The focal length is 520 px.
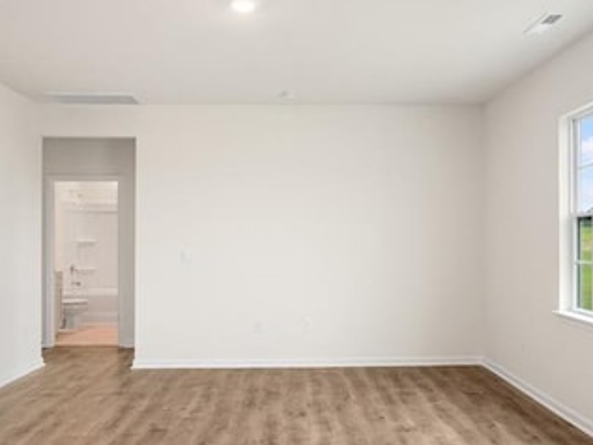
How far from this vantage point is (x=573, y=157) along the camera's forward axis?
382cm

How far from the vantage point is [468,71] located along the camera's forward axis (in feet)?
14.0

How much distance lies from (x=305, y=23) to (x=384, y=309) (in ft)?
10.0

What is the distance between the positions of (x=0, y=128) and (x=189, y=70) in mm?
1884

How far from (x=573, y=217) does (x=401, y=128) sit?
2.09 m

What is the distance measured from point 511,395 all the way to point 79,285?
24.6 ft

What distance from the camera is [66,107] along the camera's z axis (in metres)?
5.44

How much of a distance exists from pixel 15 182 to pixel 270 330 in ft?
9.16

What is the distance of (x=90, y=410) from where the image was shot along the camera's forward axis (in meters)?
3.93

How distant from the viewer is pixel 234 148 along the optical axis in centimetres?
539

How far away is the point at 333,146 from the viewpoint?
5.39 metres

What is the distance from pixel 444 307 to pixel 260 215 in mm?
2111

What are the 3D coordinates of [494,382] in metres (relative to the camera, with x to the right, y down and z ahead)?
(1.78, 1.44, 4.58)

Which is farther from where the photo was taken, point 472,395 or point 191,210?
point 191,210

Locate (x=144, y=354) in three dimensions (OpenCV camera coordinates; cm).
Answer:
(-152, 134, 526)

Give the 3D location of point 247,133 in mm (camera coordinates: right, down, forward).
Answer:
(-489, -896, 5394)

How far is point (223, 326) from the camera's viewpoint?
5306 millimetres

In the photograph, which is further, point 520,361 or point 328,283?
point 328,283

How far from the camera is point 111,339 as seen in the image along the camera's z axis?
273 inches

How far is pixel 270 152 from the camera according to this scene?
212 inches

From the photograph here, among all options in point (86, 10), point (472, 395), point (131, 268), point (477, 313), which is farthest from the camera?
point (131, 268)

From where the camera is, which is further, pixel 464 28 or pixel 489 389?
pixel 489 389

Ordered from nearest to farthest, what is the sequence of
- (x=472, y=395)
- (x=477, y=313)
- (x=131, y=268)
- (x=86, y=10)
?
(x=86, y=10) < (x=472, y=395) < (x=477, y=313) < (x=131, y=268)
